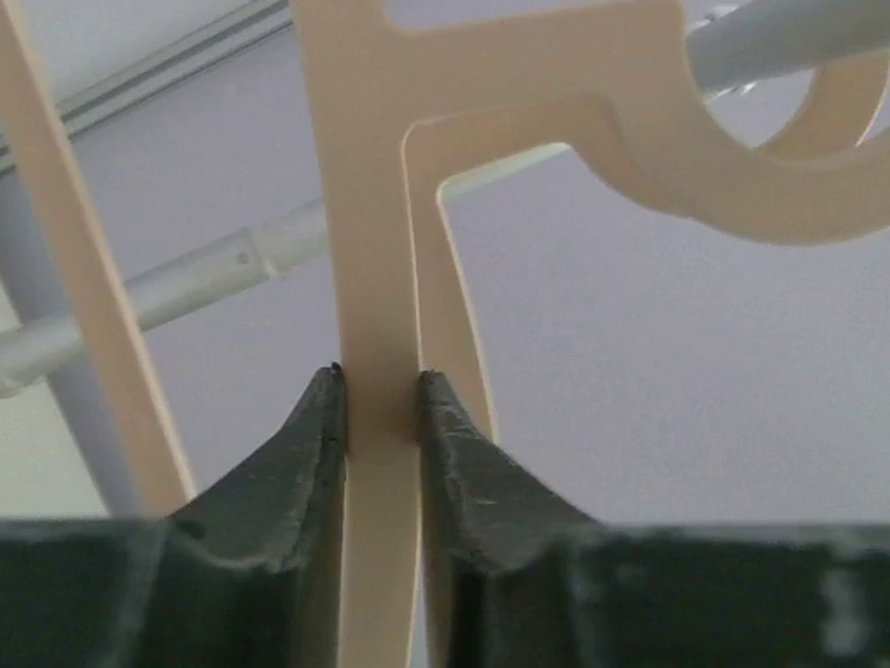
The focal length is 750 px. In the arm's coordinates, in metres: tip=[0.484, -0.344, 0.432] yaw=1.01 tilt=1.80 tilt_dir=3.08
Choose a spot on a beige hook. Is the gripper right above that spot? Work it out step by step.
Beige hook: at (827, 198)
Spot straight below the gripper: (384, 386)
Offset right in the picture: about -0.001 m
Offset up in the picture: about -0.006 m, after correcting for the viewing angle (in raw pixels, the point is above the landing spot)
Picture right, in the arm's axes = (cos(yaw), sin(yaw)) = (cos(1.01), sin(1.01)) = (0.532, 0.847)
Picture up, in the arm's axes = (-sin(yaw), cos(yaw)) = (-0.847, 0.532)
Move = offset right * picture right + offset up * picture up = -0.001 * (0.532, 0.847) + (-0.006) * (-0.847, 0.532) = (0.005, -0.004) m
Target = tip + move = (0.484, -0.344) + (0.005, -0.004) = (0.489, -0.348) m
Length of the move = sqrt(0.005^2 + (-0.004)^2) = 0.006 m
Lined up (within 0.02 m)? 0.006 < 0.02, so yes
